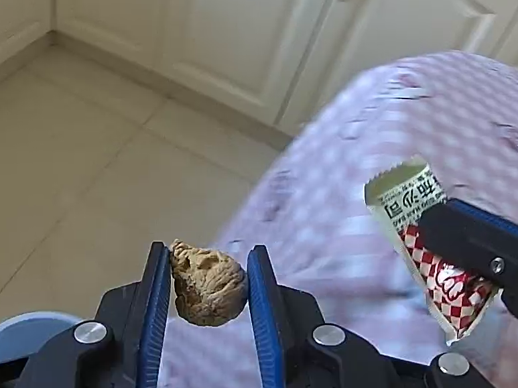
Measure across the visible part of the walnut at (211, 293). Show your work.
Actual size ≈ 2.3 cm
Opposite edges: (206, 249), (215, 326)
Size in the image = √((215 − 206)² + (326 − 249)²) = 78 px
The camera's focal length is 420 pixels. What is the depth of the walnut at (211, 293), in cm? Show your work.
Distance = focal length × actual size ÷ size in the image = 420 × 2.3 ÷ 78 = 12.4 cm
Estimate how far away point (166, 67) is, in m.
1.220
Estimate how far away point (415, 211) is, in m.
0.143
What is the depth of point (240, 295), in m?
0.115
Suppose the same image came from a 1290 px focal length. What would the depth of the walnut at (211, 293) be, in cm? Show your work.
Distance = focal length × actual size ÷ size in the image = 1290 × 2.3 ÷ 78 = 38.0 cm
